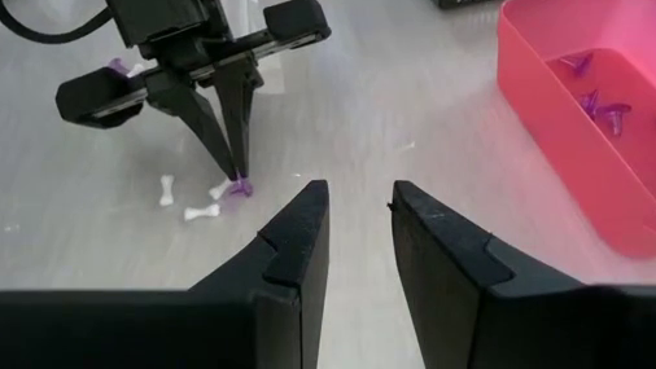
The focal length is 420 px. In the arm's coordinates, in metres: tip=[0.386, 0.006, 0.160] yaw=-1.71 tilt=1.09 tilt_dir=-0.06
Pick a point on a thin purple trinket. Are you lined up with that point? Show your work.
Thin purple trinket: at (581, 64)
Where the gripper would land, going straight down: (392, 358)
Error right in the picture ≈ 0.172 m
Error up in the picture ≈ 0.208 m
Picture right, in the arm's axes = (cos(yaw), sin(yaw)) = (cos(-1.71), sin(-1.71)) = (-0.139, -0.990)
Picture up, in the arm's axes = (-sin(yaw), cos(yaw)) = (0.990, -0.139)
Move = error right × picture right + error up × picture up = 0.172 × (-0.139, -0.990) + 0.208 × (0.990, -0.139) = (0.182, -0.199) m
Target = tip + move = (0.386, 0.006) + (0.182, -0.199) = (0.568, -0.193) m
Length of the move = √(0.182² + (-0.199)²) = 0.270 m
Lined up (within 0.02 m)? 0.270 ≥ 0.02, so no
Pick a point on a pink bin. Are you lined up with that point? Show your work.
Pink bin: at (626, 17)
Where the gripper would land, going straight down: (392, 358)
Error right in the picture ≈ 0.204 m
Error up in the picture ≈ 0.224 m
Picture right, in the arm's axes = (cos(yaw), sin(yaw)) = (cos(-1.71), sin(-1.71)) = (-0.139, -0.990)
Picture up, in the arm's axes = (-sin(yaw), cos(yaw)) = (0.990, -0.139)
Move = error right × picture right + error up × picture up = 0.204 × (-0.139, -0.990) + 0.224 × (0.990, -0.139) = (0.193, -0.233) m
Target = tip + move = (0.386, 0.006) + (0.193, -0.233) = (0.579, -0.227) m
Length of the move = √(0.193² + (-0.233)²) = 0.303 m
Lined up (within 0.02 m)? 0.303 ≥ 0.02, so no
